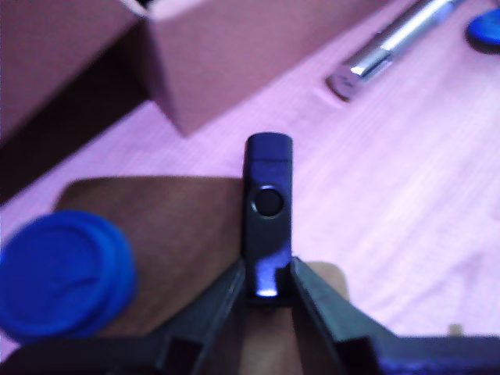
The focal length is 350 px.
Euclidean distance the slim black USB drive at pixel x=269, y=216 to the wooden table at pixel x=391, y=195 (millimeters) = 58
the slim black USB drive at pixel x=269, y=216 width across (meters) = 0.018
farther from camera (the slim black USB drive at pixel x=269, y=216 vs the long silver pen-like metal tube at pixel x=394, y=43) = long silver pen-like metal tube
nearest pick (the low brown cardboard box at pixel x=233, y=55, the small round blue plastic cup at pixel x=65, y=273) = small round blue plastic cup
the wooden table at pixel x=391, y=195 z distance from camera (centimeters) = 15.5
